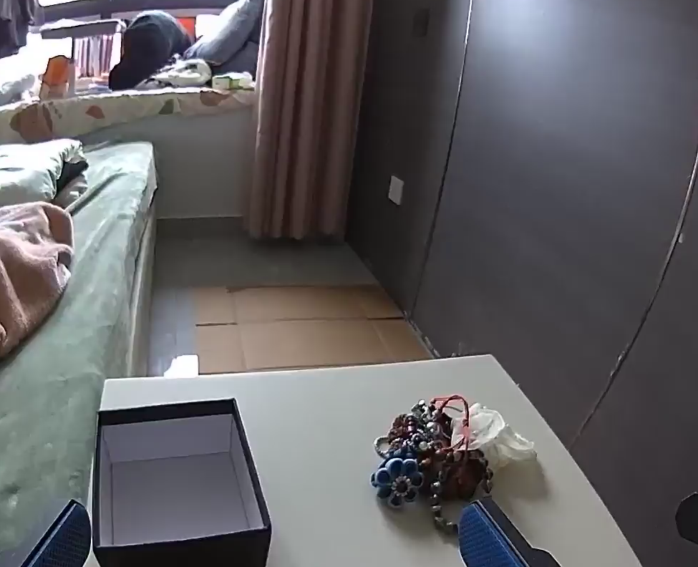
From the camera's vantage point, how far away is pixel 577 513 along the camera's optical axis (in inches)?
12.62

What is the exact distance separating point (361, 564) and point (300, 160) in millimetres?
1575

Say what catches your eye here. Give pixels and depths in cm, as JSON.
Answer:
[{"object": "dark wardrobe wall", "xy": [591, 162], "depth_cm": 74.8}, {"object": "open black box", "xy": [177, 493], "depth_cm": 27.7}]

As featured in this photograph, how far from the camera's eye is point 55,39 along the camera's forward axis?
1.318 metres

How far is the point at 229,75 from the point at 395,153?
742 mm

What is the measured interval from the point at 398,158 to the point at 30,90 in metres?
1.865

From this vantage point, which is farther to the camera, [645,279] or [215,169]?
[215,169]

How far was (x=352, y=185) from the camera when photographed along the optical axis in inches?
75.51

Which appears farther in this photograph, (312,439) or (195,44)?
(195,44)

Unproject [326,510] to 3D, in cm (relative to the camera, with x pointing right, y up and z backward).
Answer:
(-1.3, -16.7, -29.7)

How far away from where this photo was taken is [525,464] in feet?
1.208

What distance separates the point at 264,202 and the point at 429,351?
33.77 inches

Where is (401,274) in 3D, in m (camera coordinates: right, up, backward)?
(0.182, 0.033, -1.514)

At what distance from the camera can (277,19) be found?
1.388 m

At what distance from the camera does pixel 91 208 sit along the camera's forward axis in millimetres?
807

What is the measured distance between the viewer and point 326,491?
313mm

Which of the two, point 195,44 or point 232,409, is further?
point 195,44

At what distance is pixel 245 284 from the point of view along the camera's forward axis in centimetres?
151.5
